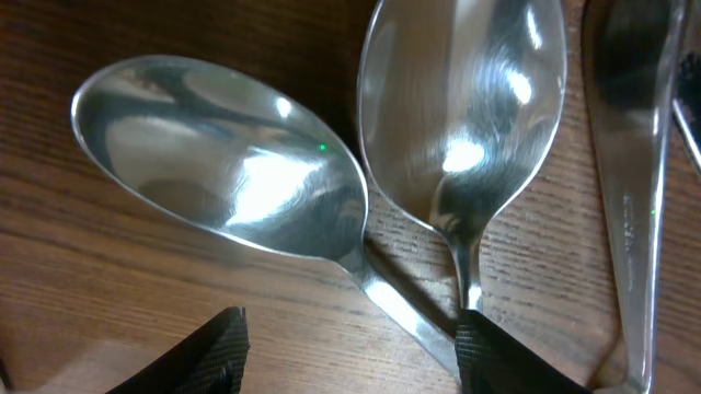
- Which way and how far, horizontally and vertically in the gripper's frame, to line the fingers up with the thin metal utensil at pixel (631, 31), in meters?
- Shift 0.059 m to the right and 0.072 m up.
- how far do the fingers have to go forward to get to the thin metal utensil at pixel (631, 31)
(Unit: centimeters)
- It's 0.9 cm.
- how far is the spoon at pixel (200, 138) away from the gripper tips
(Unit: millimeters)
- Close to 60 mm.
